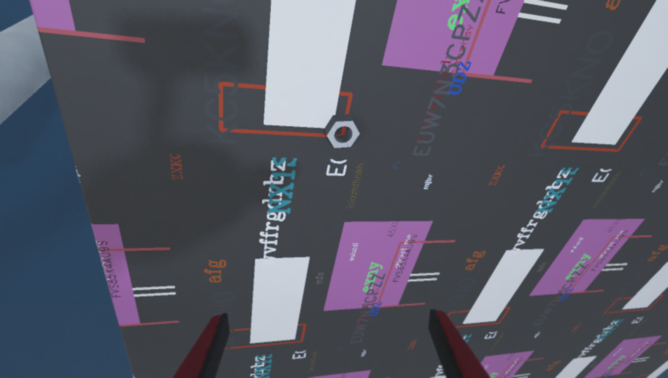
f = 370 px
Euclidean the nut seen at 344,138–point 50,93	40.9 inches.
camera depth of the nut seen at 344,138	13.4 inches.
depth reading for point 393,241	17.5 inches.
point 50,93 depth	39.5 inches.
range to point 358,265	18.1 inches.
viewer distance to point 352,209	15.8 inches.
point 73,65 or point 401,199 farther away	Point 401,199.
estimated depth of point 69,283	55.5 inches.
